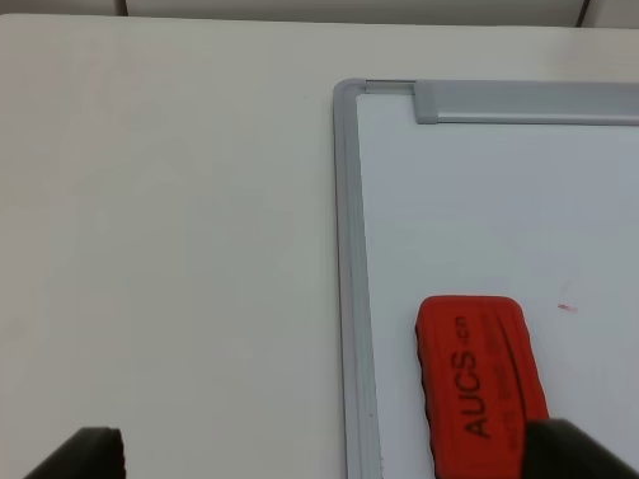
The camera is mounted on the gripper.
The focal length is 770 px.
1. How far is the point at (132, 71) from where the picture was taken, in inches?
About 22.6in.
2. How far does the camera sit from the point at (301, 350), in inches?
About 16.4in.
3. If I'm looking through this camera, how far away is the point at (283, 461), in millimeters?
About 372mm.
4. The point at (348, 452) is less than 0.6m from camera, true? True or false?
True.
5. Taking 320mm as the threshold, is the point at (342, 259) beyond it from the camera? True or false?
True.
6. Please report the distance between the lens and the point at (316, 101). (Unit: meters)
About 0.559m.
